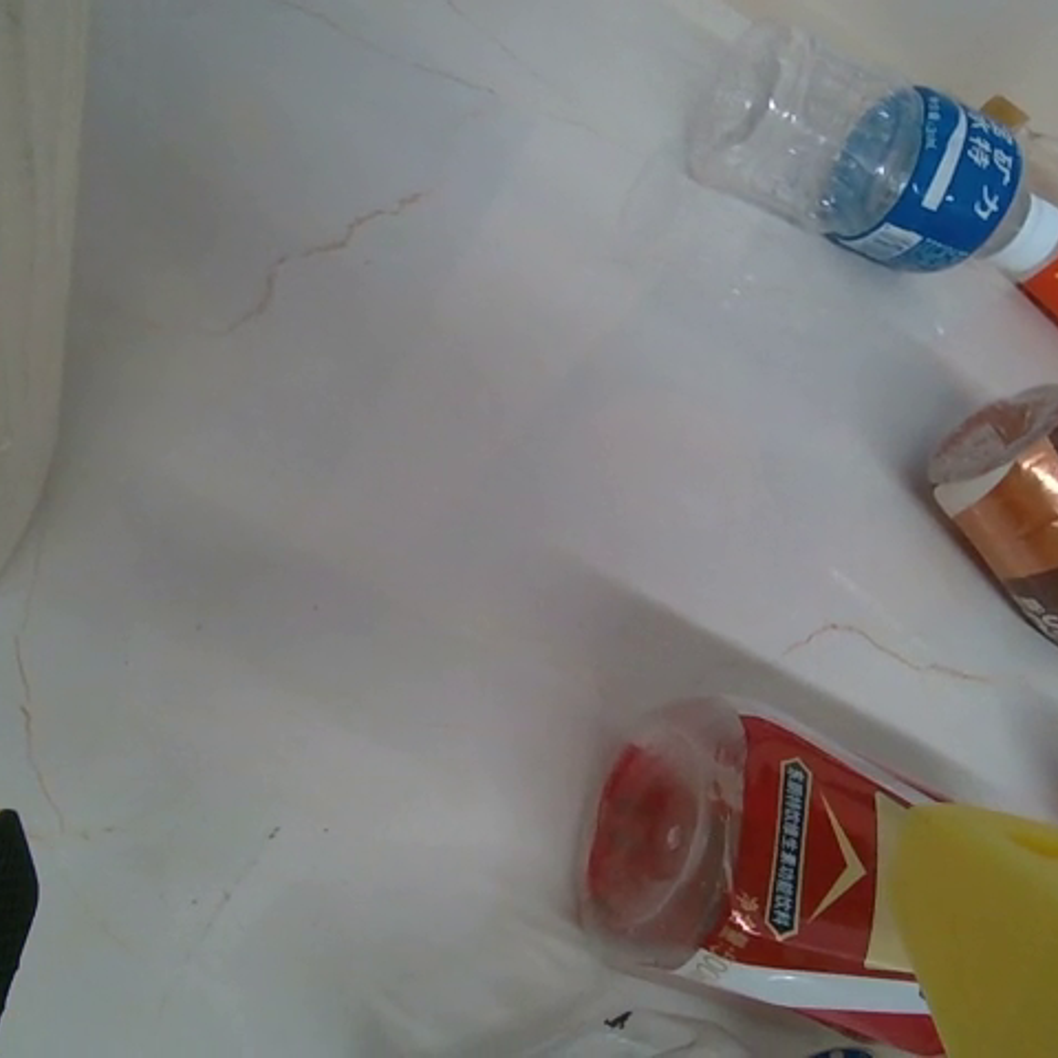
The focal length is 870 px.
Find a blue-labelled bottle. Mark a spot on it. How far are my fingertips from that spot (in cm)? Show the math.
Where the fingertips would meet: at (458, 850), depth ≈ 9.4 cm
Blue-labelled bottle: at (884, 155), depth ≈ 33.6 cm
Forward = object depth − fingertip depth = 33.6 − 9.4 = 24.2 cm
Right of the fingertips ≈ 17.1 cm
Down from the fingertips ≈ -18.1 cm
Straight-line distance = √(forward² + right² + down²) = √(24.2² + 17.1² + (-18.1)²) = 34.7 cm
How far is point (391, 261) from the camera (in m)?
0.292
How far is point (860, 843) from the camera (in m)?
0.193
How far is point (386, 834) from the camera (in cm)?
22.3
